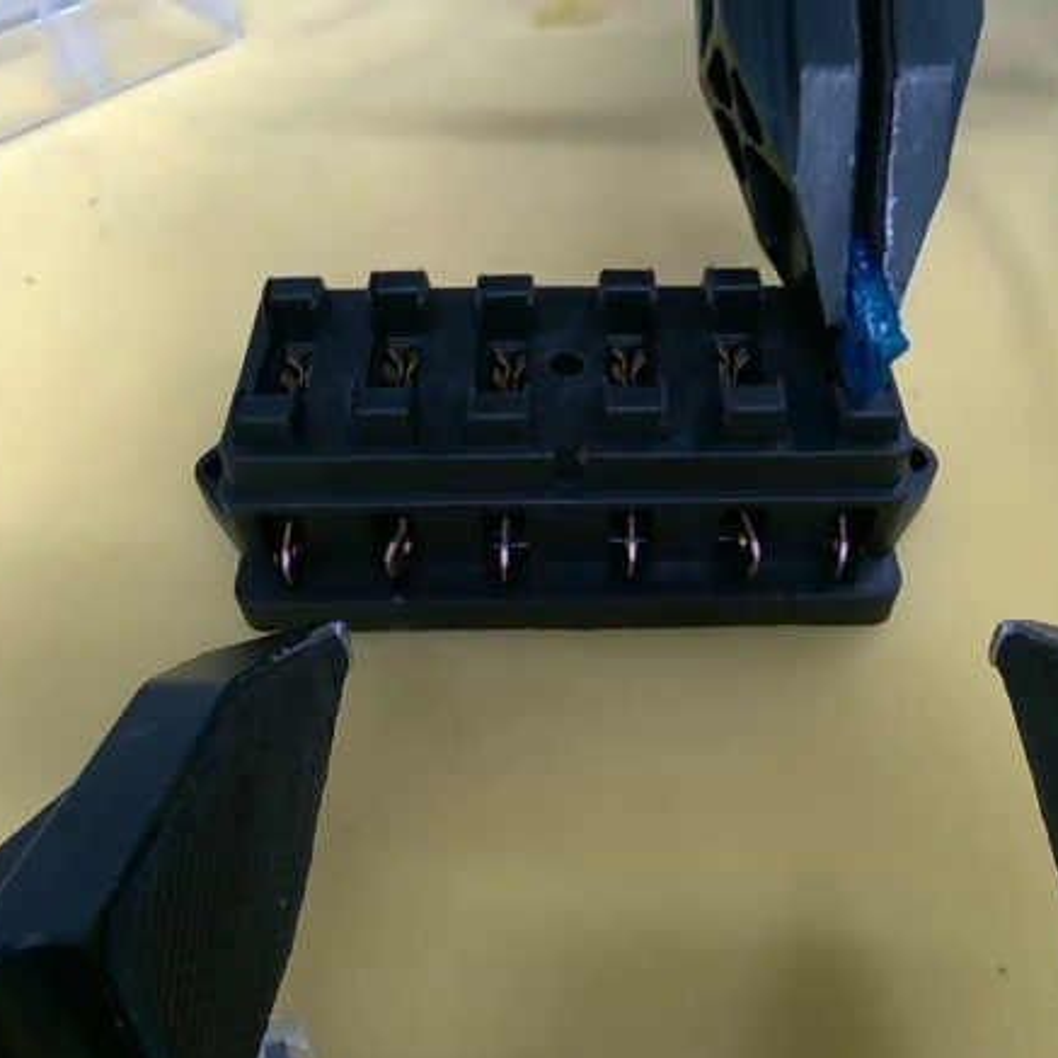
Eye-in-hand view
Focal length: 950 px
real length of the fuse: 1.8 cm.
